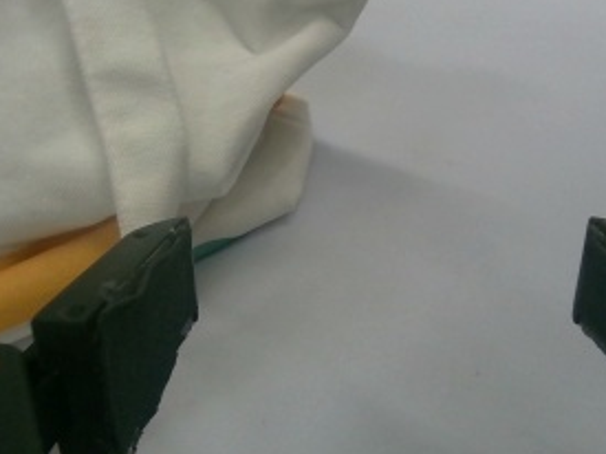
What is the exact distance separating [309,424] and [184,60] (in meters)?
0.132

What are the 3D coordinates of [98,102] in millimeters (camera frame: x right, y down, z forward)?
(-62, -38, 150)

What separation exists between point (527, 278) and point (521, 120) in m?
0.098

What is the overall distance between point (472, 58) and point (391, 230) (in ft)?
0.466

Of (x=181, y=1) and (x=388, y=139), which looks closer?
(x=181, y=1)

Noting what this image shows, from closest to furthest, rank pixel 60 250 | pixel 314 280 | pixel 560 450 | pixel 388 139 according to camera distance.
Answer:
pixel 560 450 < pixel 60 250 < pixel 314 280 < pixel 388 139

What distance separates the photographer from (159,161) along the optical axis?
152mm

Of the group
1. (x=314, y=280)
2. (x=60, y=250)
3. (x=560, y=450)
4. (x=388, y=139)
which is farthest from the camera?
(x=388, y=139)

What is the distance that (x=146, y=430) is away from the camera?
16.3 centimetres

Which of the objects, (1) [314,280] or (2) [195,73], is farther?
(1) [314,280]

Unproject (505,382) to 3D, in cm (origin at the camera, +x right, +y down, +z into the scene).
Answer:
(6.9, 5.3, 15.8)

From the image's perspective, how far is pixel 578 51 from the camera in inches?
10.76

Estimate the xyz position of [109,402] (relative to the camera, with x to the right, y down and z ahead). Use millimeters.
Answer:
(-27, 24, 69)

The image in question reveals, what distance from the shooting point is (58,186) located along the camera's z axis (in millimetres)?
159

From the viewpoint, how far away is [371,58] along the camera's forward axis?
28.8cm

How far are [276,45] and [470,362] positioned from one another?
0.134 meters

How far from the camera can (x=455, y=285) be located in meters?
0.184

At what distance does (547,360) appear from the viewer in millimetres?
161

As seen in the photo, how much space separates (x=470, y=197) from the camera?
211 mm

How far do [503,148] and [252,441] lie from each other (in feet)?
0.566

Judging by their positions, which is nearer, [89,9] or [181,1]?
[89,9]

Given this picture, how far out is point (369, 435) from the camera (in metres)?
0.154

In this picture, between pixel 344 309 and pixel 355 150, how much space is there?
8.9 centimetres
